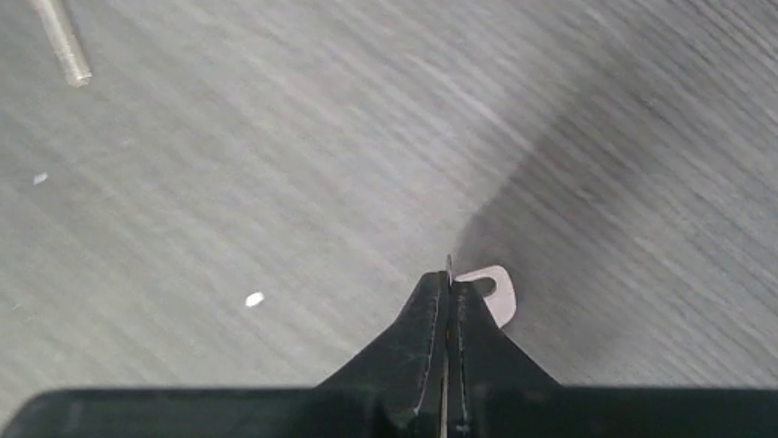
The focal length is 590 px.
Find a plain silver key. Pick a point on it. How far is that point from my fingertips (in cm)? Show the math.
Where the fingertips would meet: pixel (447, 291), depth ≈ 14.9 cm
Plain silver key: pixel (495, 289), depth ≈ 16.9 cm
Forward = object depth − fingertip depth = 16.9 − 14.9 = 2.0 cm
Right of the fingertips ≈ 1.4 cm
Down from the fingertips ≈ 0.2 cm
Straight-line distance = √(forward² + right² + down²) = √(2.0² + 1.4² + 0.2²) = 2.4 cm
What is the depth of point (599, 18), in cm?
14.6
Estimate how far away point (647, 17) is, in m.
0.14
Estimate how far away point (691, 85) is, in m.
0.15
